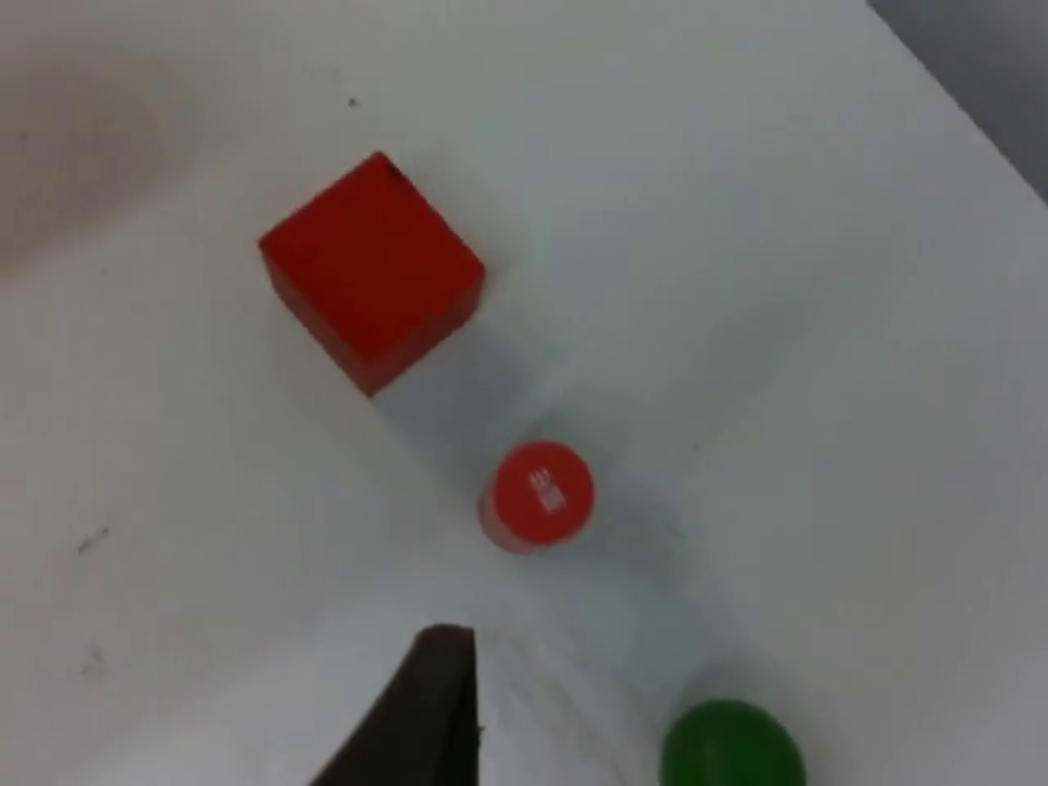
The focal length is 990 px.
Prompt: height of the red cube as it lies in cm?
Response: 4.9 centimeters.

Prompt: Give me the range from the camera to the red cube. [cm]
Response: 30.0 centimeters.

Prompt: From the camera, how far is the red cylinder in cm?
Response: 28.1 centimeters.

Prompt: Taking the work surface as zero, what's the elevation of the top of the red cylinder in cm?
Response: 6.1 centimeters.

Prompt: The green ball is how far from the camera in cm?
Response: 29.8 centimeters.

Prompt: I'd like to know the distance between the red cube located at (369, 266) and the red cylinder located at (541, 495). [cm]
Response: 8.7 centimeters.

